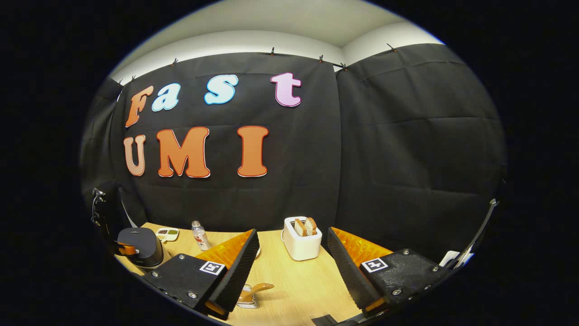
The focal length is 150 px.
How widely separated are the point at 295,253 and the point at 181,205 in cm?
73.4

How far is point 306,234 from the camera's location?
51.3cm

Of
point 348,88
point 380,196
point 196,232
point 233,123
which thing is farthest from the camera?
point 348,88

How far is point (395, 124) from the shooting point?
1.872ft

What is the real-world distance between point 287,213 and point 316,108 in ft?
2.58

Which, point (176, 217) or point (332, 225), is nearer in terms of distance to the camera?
point (176, 217)

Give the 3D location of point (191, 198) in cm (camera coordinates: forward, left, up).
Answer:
(70.2, 58.2, -21.1)

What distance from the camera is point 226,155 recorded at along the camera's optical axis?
2.445ft

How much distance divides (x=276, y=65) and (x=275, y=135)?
0.57 meters

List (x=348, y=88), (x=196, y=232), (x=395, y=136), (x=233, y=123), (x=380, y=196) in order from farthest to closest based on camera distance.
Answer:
(x=348, y=88)
(x=233, y=123)
(x=380, y=196)
(x=395, y=136)
(x=196, y=232)

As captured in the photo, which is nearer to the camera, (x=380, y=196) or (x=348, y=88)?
(x=380, y=196)

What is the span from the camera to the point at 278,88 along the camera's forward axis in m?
0.77

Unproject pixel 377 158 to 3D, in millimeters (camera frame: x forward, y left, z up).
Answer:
(684, -484, 53)

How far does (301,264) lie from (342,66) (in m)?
1.52

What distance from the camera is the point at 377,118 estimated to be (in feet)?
2.19

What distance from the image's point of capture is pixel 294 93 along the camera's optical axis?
80.6 cm

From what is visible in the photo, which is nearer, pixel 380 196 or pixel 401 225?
pixel 401 225

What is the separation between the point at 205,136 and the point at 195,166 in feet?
0.67

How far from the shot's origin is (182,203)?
686mm

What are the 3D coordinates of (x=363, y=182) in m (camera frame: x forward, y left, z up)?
(0.765, -0.437, -0.102)

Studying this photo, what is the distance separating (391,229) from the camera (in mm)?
541

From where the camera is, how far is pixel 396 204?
551mm

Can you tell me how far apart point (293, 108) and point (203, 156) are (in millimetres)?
611
